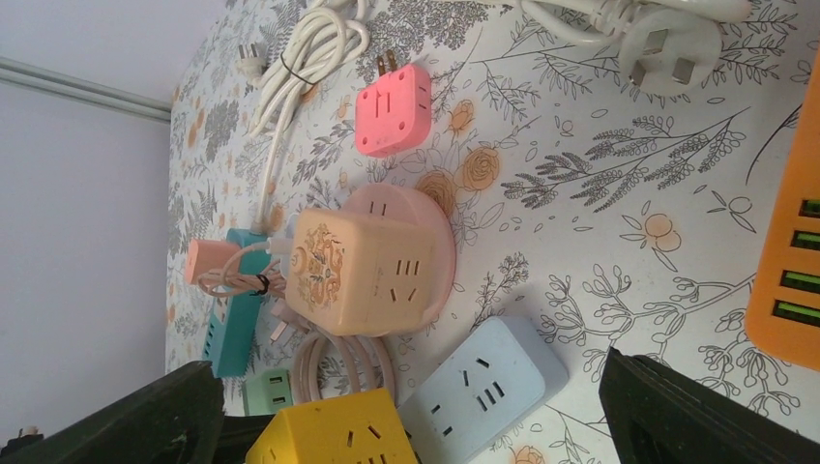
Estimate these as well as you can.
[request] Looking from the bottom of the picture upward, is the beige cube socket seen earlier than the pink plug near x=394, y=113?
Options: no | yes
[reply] yes
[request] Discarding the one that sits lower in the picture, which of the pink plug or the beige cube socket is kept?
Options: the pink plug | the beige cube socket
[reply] the pink plug
